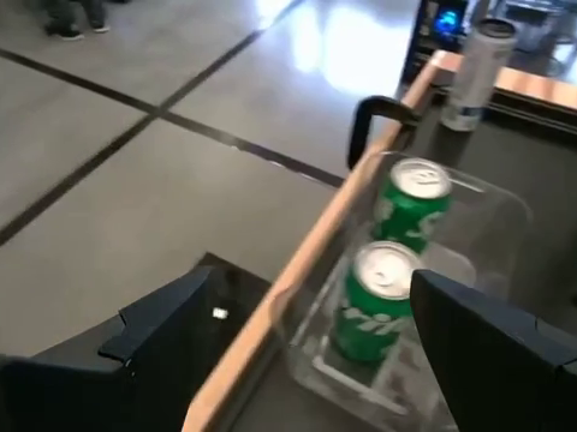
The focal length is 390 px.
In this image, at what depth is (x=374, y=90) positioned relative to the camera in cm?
214.3

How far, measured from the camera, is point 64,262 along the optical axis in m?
1.42

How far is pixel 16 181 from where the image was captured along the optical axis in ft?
5.50

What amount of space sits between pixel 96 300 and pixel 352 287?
1267mm

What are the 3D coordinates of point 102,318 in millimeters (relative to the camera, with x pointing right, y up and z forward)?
(-626, -346, 1288)

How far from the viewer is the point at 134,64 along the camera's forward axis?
90.08 inches

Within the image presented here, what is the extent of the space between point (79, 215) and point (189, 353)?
66.66 inches

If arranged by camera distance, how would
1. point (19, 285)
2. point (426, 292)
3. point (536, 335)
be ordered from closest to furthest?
point (536, 335)
point (426, 292)
point (19, 285)

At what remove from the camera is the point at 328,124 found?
6.418 feet

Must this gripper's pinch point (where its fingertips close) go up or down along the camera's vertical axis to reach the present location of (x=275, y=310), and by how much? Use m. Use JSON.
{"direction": "down", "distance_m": 0.078}

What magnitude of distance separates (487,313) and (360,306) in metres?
0.24

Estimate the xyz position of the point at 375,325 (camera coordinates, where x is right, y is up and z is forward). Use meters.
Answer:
(0.070, -0.089, 0.315)

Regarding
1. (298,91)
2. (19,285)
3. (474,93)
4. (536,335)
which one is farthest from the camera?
(298,91)

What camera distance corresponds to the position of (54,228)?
1517 millimetres

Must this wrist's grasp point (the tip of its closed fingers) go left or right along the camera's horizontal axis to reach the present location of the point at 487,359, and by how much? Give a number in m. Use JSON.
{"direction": "right", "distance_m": 0.030}

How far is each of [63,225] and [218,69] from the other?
1.26 meters

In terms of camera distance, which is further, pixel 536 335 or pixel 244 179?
pixel 244 179

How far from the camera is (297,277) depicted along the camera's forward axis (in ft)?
1.41

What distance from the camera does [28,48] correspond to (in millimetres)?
2402

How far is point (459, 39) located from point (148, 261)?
1.74 meters

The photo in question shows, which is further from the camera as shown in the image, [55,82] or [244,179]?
[55,82]

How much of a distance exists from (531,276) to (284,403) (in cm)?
32.1

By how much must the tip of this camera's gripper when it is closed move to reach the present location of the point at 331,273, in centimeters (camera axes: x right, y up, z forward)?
(4.1, -4.6, 34.3)

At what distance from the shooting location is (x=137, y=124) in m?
1.94

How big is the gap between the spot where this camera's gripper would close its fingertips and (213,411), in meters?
0.29

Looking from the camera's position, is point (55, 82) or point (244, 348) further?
point (55, 82)

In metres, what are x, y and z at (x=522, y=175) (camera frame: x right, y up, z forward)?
(0.336, 0.058, 0.566)
